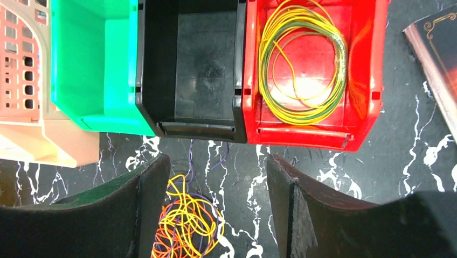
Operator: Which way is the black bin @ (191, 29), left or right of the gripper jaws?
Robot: left
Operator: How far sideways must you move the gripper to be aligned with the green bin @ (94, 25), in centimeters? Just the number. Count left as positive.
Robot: 18.0
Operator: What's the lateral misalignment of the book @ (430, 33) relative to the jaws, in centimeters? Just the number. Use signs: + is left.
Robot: -21.7
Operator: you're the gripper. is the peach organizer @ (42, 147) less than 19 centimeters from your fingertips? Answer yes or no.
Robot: No.
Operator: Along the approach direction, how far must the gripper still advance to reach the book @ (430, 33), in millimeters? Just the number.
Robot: 145
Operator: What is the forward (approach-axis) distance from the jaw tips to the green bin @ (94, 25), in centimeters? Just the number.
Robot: 24.8
